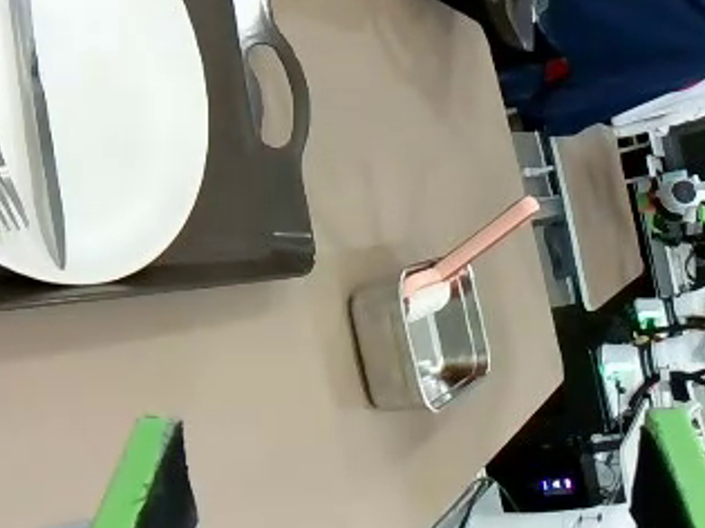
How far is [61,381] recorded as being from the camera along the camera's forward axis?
0.406 m

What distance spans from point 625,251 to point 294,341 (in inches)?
90.65

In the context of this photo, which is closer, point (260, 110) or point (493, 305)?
point (260, 110)

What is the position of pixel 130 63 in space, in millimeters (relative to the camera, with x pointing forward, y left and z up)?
(477, 137, 121)

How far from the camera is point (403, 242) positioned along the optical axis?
817 mm

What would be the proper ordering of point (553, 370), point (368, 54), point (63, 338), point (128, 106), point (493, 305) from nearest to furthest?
point (63, 338)
point (128, 106)
point (368, 54)
point (493, 305)
point (553, 370)

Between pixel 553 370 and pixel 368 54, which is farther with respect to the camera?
pixel 553 370

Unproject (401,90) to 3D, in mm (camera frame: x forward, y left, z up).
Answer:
(889, -54, 192)

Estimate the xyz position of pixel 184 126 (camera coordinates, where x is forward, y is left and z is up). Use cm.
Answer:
(50.2, 10.7, 8.6)

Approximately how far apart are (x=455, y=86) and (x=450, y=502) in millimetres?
553

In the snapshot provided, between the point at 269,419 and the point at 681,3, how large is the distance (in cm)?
164.5

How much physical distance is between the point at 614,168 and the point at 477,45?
1703mm

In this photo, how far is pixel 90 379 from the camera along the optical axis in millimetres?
425

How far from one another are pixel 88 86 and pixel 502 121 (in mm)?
896

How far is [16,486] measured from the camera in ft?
1.204

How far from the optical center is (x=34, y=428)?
0.384m

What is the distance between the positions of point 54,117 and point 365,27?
49.1 cm

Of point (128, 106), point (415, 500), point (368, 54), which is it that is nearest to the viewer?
point (128, 106)

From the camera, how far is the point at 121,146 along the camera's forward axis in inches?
18.09

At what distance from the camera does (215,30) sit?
0.582 metres

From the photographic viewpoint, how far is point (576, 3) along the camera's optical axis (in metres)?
1.870

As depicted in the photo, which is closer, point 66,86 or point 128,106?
point 66,86

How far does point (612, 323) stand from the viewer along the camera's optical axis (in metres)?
2.310
